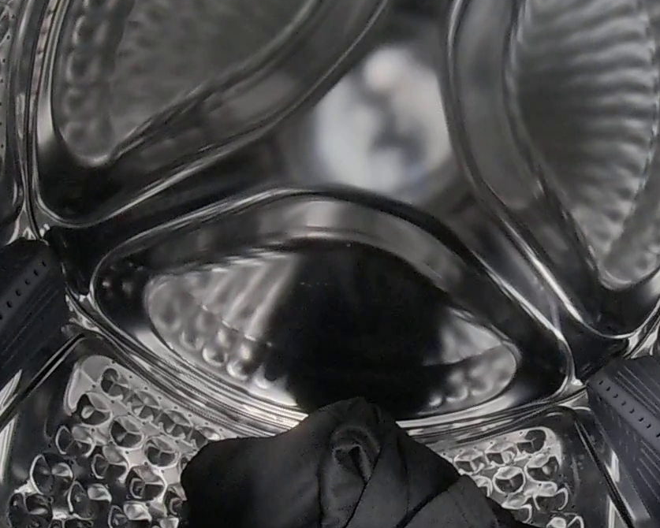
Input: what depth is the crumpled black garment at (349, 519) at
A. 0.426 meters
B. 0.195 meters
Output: B
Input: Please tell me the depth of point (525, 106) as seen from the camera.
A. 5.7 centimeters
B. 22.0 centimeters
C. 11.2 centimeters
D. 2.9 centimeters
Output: B
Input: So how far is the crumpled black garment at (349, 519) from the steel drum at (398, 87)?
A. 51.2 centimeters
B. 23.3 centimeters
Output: B
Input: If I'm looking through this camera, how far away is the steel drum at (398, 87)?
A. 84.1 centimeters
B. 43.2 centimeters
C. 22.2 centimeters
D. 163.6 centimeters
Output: C
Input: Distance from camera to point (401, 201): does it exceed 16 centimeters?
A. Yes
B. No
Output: A
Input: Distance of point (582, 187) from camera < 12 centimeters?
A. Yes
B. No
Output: B
